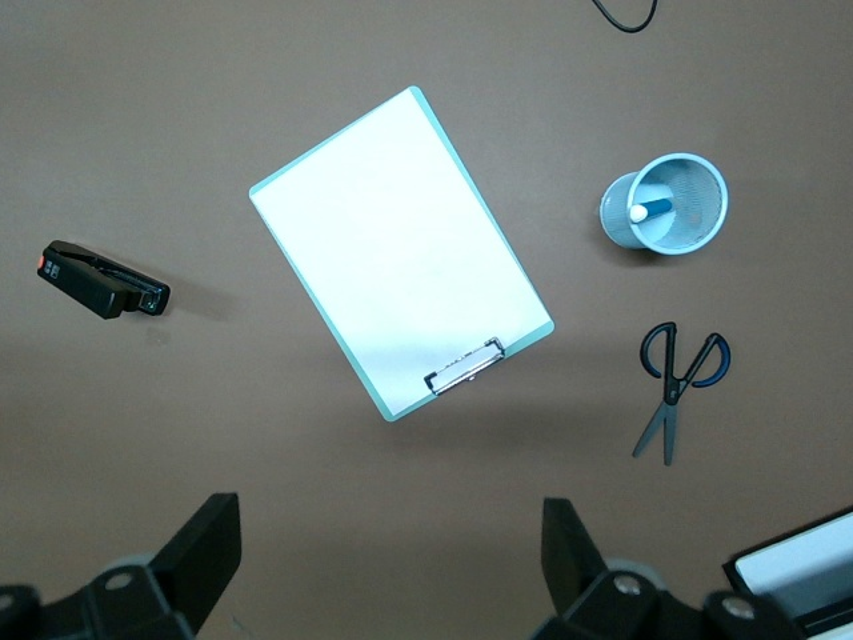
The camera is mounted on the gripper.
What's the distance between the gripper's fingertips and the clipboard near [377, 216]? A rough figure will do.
45 centimeters.
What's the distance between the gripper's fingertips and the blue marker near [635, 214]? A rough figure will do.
38 centimeters.
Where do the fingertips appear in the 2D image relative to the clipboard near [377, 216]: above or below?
Below.
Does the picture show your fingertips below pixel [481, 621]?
No.
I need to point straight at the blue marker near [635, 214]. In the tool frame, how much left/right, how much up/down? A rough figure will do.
Right by 19 centimeters, then up by 12 centimeters.
